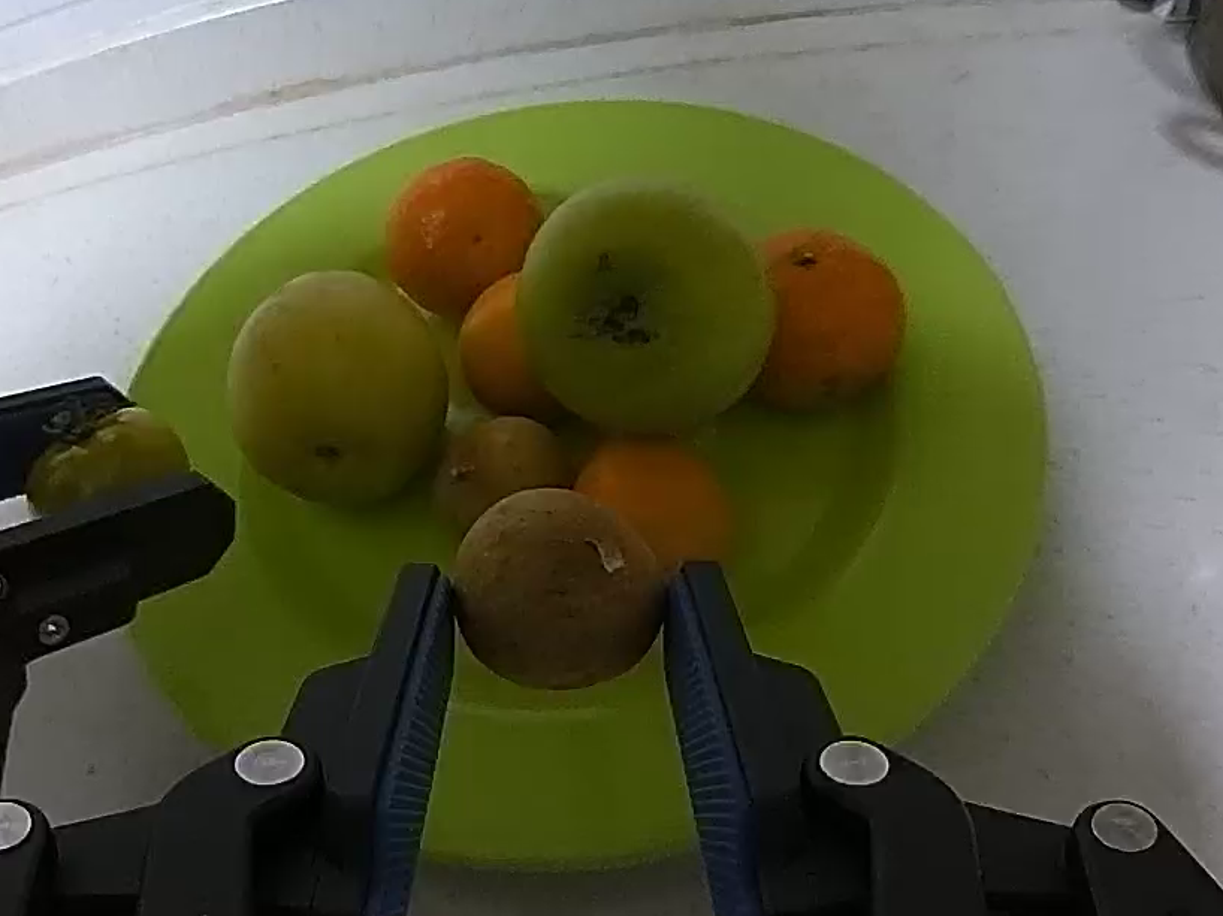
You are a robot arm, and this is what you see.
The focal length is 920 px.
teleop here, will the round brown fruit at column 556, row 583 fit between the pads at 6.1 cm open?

yes

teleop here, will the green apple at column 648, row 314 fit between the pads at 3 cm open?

no

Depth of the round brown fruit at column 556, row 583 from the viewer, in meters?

approx. 0.112 m

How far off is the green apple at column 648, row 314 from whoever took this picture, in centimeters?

approx. 16.1 cm

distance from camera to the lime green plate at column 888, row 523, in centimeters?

approx. 17.7 cm

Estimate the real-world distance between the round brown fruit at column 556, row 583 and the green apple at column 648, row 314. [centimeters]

approx. 6.2 cm

